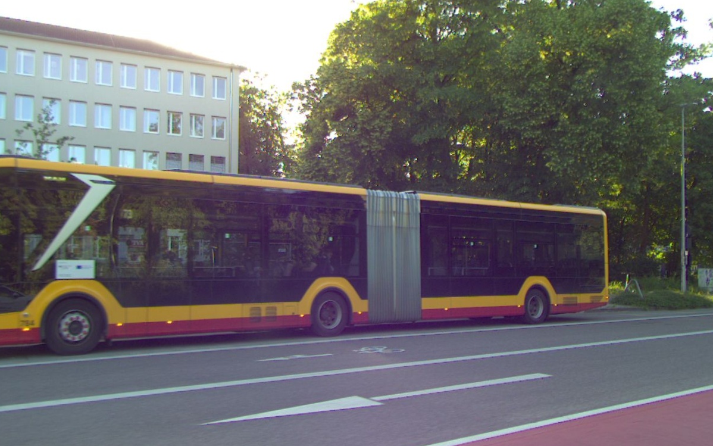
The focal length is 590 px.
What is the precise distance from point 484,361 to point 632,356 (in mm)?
2451

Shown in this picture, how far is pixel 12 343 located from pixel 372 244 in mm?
7620

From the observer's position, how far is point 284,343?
34.1ft

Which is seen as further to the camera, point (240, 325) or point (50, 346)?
point (240, 325)

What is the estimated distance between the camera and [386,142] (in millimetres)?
25642

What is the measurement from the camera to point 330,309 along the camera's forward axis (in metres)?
12.9

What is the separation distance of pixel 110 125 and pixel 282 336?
125 ft

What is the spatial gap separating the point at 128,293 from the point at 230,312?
6.56 ft

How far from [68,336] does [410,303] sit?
7.61 metres

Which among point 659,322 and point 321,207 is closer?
point 321,207

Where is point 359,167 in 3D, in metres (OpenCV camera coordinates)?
(0.10, -2.36, 26.42)

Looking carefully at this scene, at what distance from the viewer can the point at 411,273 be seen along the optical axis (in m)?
14.1

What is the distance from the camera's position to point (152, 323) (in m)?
10.4

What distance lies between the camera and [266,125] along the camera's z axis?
58.6m

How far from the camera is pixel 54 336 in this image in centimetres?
939

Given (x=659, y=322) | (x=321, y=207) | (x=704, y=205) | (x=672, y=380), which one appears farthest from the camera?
(x=704, y=205)

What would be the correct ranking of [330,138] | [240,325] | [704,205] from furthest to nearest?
[704,205], [330,138], [240,325]

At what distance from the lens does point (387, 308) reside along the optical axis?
13625mm

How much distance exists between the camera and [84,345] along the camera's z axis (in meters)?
9.74

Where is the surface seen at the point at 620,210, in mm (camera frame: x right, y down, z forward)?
(17615, -760, 40623)

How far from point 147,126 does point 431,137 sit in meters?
28.5

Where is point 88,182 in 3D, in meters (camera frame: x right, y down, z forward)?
(-4.62, -0.67, 9.85)
